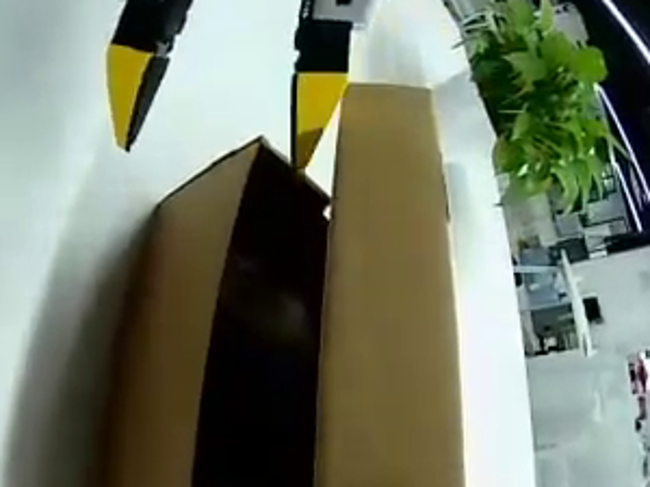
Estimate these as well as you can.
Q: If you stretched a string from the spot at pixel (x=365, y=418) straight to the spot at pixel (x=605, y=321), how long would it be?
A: 492.9 centimeters
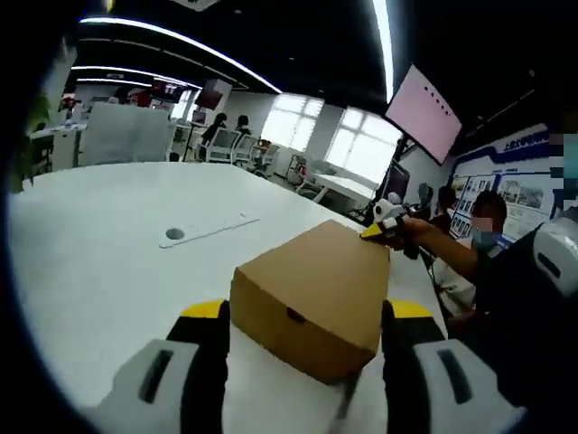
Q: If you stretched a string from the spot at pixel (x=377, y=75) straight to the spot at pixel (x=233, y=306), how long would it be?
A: 396.6 centimeters
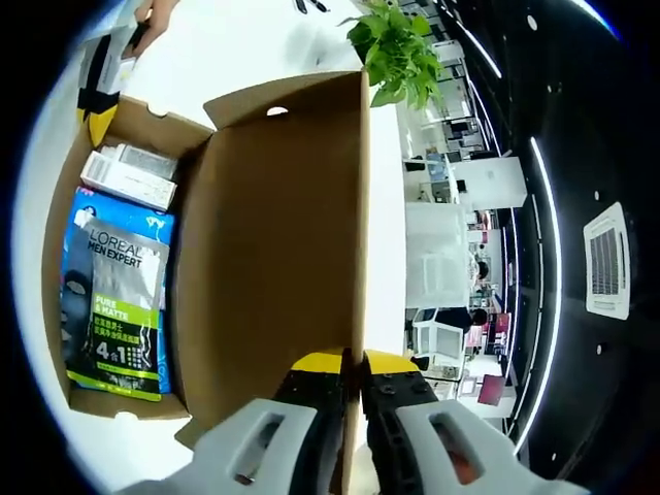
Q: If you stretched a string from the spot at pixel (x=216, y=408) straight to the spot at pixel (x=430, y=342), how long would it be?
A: 260.1 centimeters
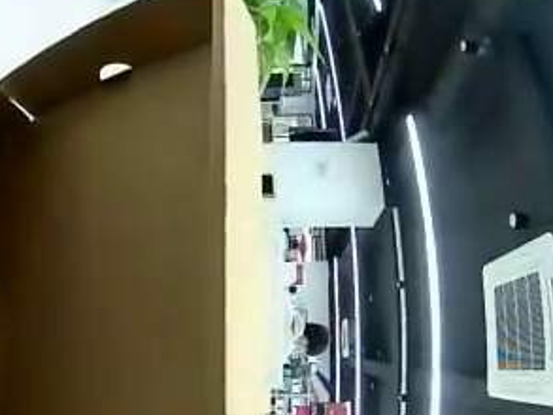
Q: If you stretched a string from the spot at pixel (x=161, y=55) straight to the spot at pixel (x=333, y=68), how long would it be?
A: 602.0 centimeters
